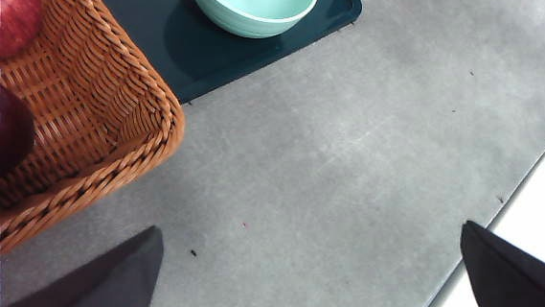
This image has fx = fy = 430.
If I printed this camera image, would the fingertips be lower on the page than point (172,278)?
No
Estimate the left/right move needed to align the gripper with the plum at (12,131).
Left: 6.7 inches
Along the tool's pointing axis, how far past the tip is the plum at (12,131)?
About 4.9 inches
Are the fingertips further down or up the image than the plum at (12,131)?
Down
